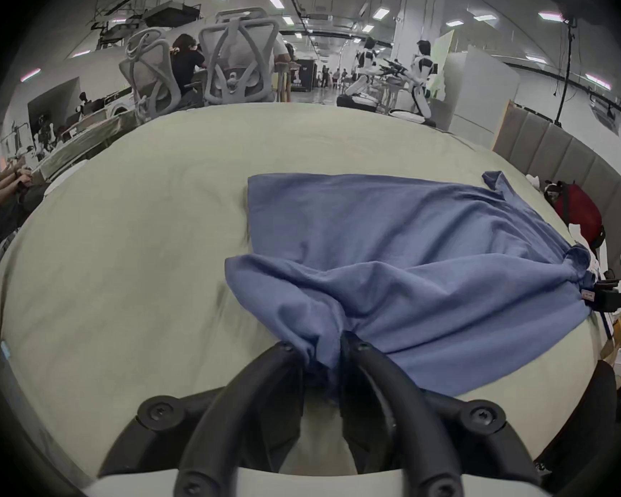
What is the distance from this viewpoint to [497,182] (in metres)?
0.319

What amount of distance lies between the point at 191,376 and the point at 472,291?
0.200m

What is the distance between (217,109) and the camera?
2.222 ft

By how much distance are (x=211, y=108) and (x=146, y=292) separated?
94.2cm

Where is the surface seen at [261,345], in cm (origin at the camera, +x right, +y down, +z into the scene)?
(-2.9, 5.7, 11.0)

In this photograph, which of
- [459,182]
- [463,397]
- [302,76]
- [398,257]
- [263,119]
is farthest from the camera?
[302,76]

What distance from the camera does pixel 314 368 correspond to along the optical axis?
0.091m

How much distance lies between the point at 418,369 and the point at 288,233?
0.467 feet

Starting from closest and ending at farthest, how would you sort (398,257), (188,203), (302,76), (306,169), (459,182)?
(398,257), (188,203), (306,169), (459,182), (302,76)

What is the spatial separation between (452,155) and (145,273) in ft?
2.316

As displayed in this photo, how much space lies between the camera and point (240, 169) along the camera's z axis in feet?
0.845

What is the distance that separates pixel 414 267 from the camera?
145mm

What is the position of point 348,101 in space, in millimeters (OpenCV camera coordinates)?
(610, -2501, 2859)

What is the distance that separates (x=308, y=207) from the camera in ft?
0.644

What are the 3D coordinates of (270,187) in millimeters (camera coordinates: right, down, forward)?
(-43, -65, 208)

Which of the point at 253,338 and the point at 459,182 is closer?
the point at 253,338

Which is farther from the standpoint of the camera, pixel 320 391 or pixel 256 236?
pixel 256 236

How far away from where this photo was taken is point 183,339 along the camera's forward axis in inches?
4.13

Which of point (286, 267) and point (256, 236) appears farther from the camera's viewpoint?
point (256, 236)

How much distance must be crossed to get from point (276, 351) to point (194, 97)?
1813mm

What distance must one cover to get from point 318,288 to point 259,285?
0.117 feet

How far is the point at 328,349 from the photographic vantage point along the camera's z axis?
0.309ft

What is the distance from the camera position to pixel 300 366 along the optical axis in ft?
0.271
